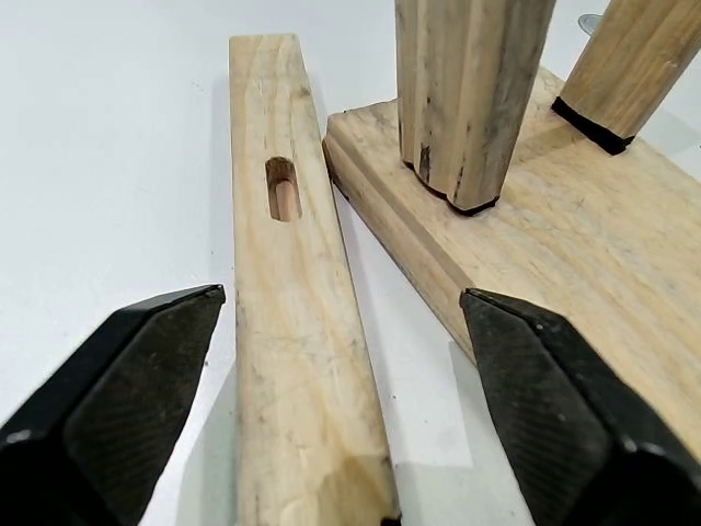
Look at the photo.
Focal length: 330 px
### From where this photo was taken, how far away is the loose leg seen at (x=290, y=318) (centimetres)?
Roughly 9.5 centimeters.

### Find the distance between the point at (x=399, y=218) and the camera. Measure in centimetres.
Roughly 13.2 centimeters.

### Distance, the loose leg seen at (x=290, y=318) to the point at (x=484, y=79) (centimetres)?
Roughly 8.8 centimeters.

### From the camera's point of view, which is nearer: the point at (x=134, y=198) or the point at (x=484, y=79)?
The point at (x=484, y=79).

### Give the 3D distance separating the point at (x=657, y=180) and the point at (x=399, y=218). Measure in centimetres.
Roughly 11.8 centimeters.

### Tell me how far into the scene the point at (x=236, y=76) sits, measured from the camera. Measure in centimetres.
Roughly 15.0 centimeters.

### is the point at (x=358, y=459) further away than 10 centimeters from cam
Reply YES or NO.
NO.

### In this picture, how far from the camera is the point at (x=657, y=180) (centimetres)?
Roughly 14.6 centimeters.

